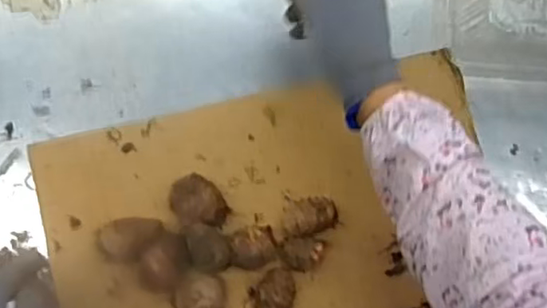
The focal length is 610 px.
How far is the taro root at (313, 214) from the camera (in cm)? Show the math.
Edge pixels: (281, 217), (338, 217)
Actual span ≈ 5.2 cm
Span in the image = 338 − 281 = 57 px
Distance = focal length × actual span ÷ span in the image = 610 × 5.2 ÷ 57 = 55.6 cm
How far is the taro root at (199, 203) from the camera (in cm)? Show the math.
Edge pixels: (169, 208), (230, 208)
Actual span ≈ 5.5 cm
Span in the image = 230 − 169 = 61 px
Distance = focal length × actual span ÷ span in the image = 610 × 5.5 ÷ 61 = 55.0 cm
